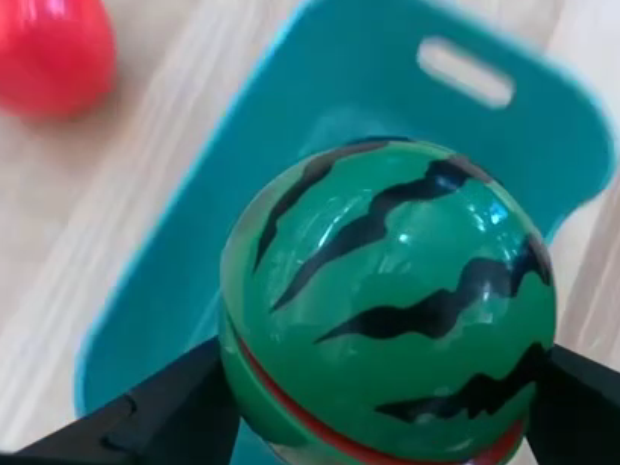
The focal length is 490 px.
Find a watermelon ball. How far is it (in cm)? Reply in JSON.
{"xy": [387, 280], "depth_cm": 6.9}
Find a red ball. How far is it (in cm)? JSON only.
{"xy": [23, 47], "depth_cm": 14.0}
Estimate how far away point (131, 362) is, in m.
0.13
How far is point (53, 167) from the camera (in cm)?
17.9
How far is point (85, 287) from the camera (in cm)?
17.3
